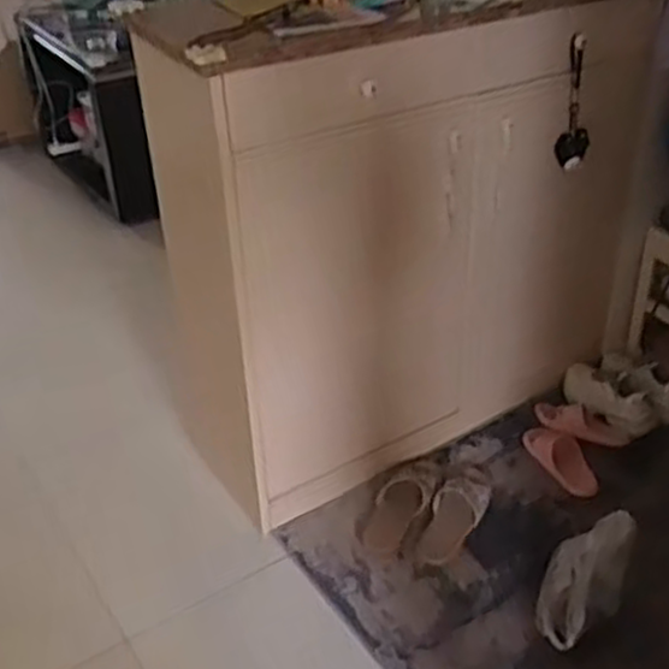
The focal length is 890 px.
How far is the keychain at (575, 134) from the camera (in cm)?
168.7
